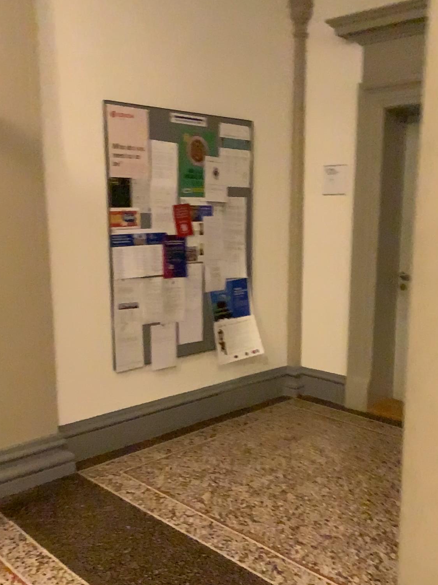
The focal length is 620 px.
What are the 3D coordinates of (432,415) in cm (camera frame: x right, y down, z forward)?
(48, 28, 137)

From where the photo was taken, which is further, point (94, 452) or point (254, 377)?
point (254, 377)

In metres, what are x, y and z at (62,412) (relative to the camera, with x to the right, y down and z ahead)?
(-0.92, 0.70, 3.66)

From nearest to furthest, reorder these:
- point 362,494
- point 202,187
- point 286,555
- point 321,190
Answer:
1. point 286,555
2. point 362,494
3. point 202,187
4. point 321,190

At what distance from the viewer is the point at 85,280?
3726 mm

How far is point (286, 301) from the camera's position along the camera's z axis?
4889 mm

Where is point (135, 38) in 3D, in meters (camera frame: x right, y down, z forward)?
(-0.50, -1.52, 3.79)

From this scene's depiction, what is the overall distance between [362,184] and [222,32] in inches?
55.7

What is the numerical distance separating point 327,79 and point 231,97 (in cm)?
75

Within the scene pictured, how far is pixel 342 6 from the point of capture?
437 centimetres

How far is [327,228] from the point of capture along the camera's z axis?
467 cm

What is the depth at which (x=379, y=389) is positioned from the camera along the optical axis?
4.56 m

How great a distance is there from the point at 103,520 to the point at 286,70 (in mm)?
3418

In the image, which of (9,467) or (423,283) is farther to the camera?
(9,467)

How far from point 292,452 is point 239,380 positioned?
981mm

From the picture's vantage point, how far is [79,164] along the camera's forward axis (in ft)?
11.9

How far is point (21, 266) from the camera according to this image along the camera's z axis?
3.36m

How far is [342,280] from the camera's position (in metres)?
4.56

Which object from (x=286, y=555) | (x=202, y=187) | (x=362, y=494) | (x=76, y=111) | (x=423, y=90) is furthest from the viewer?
(x=202, y=187)

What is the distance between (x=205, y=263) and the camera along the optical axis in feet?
14.2

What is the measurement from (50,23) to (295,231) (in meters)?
2.30

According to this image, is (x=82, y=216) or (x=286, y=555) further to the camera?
(x=82, y=216)

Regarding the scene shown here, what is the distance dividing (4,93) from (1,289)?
0.98 metres
